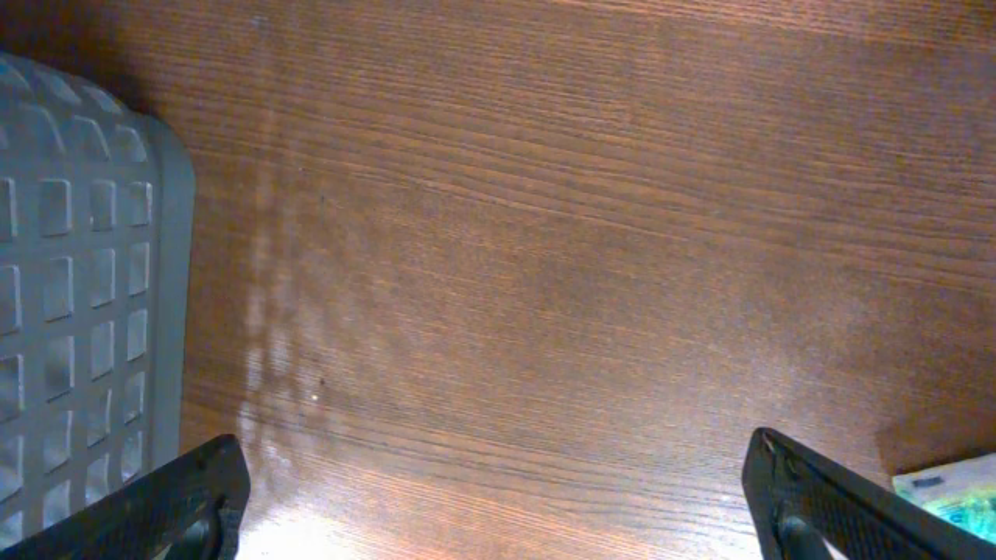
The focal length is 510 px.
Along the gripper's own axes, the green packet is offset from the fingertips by 238 mm to the right, 141 mm down and 117 mm forward.
